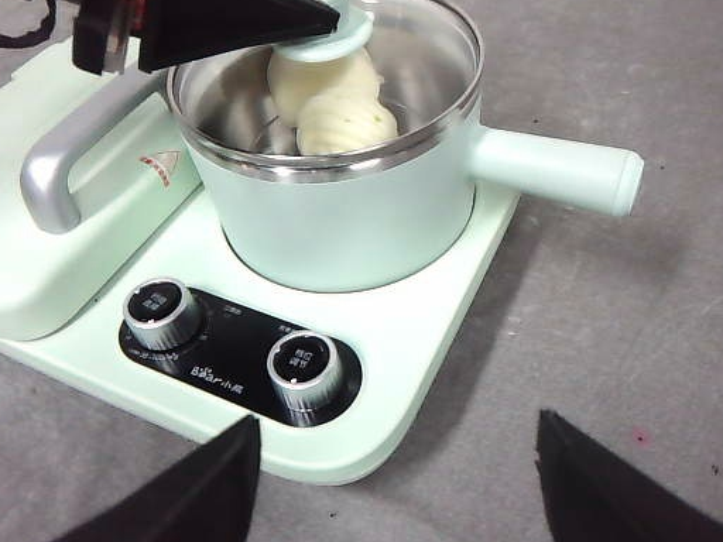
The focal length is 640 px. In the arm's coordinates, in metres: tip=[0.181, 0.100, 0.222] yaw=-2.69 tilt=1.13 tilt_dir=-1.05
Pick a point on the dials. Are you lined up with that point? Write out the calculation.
Dials: pixel (230, 346)
Where the gripper would land if lowered straight down: below the image
Offset right in the image ~ -0.103 m
Offset up in the image ~ 0.134 m
Image right, in the arm's axes = (cos(yaw), sin(yaw)) = (cos(-2.69), sin(-2.69)) = (-0.900, -0.436)
Image up, in the arm's axes = (-sin(yaw), cos(yaw)) = (0.436, -0.900)
Move = offset right * image right + offset up * image up = -0.103 * (-0.900, -0.436) + 0.134 * (0.436, -0.900) = (0.151, -0.076) m
Target = tip + move = (0.181, 0.100) + (0.151, -0.076) = (0.332, 0.024) m
Distance to move = sqrt(0.151**2 + (-0.076)**2) = 0.169 m
Lined up (within 0.02 m)? 0.169 >= 0.02, so no
